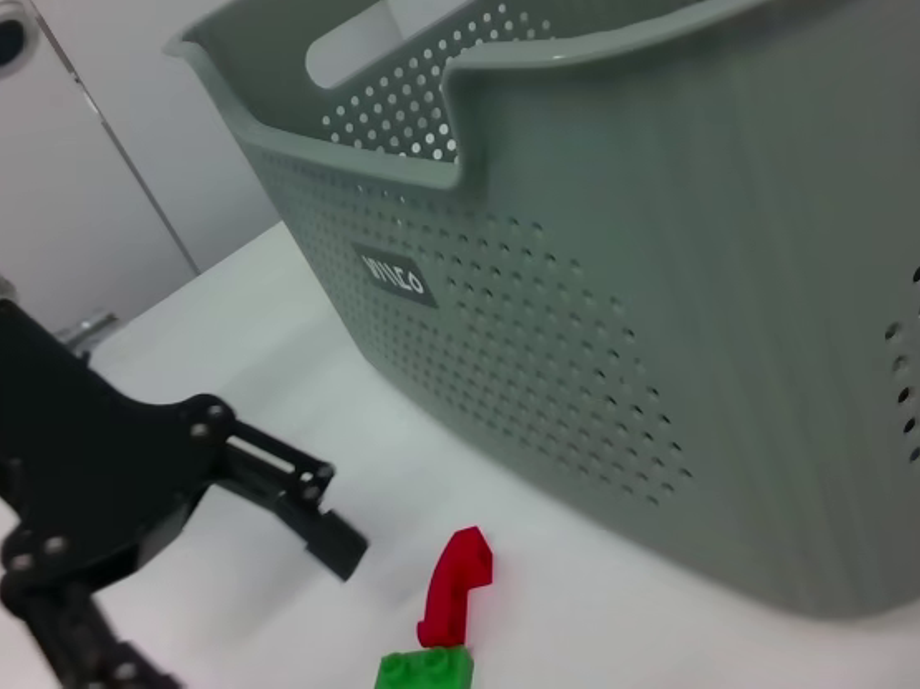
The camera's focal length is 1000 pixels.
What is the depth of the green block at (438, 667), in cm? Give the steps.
Real size ≈ 3.3 cm
Endpoints: (380, 667), (473, 667)
Size in pixels = 473 - 380 = 93 px
Distance from the camera = focal length × real size / size in pixels = 1000 × 3.3 / 93 = 35.5 cm
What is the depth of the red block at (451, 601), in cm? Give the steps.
Real size ≈ 4.5 cm
Endpoints: (432, 647), (480, 534)
Size in pixels = √((480 - 432)² + (647 - 534)²) = 123 px
Distance from the camera = focal length × real size / size in pixels = 1000 × 4.5 / 123 = 36.6 cm
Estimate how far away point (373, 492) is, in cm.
45.1
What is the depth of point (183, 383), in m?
0.628
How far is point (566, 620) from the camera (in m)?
0.347
